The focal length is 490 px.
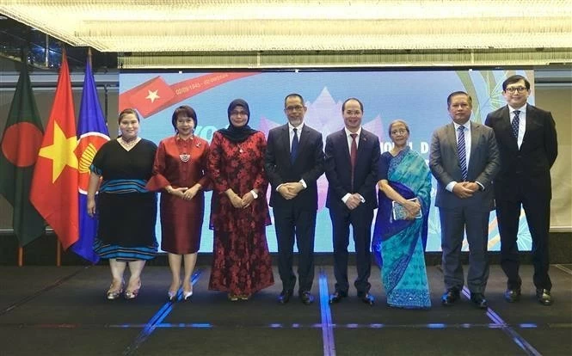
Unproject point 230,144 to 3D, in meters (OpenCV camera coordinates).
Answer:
(-0.39, -0.24, 3.50)

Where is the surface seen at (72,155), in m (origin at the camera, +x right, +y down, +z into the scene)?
(-1.86, -0.20, 4.30)

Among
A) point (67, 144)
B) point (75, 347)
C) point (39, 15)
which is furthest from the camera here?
point (67, 144)

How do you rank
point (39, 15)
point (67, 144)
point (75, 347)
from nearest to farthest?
point (75, 347) → point (39, 15) → point (67, 144)

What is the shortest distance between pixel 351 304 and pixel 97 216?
2.21m

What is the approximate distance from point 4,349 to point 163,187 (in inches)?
53.8

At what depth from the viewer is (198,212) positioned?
3.59m

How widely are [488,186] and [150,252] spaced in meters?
2.44

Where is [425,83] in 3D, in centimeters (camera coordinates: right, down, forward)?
(138, -93, 488)

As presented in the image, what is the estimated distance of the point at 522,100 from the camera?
134 inches

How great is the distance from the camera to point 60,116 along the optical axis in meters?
4.33

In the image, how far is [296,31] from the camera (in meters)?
3.63

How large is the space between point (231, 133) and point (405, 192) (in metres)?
1.27

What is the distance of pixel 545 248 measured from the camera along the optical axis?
3459 mm

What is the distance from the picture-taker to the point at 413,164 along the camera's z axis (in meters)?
3.29

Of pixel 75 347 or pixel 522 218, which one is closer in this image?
pixel 75 347

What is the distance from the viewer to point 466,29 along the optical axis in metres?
3.60

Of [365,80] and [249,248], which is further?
[365,80]

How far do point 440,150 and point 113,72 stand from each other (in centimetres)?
343

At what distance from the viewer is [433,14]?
3312 mm

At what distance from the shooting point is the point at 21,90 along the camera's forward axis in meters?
4.42

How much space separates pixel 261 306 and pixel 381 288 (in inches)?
43.2
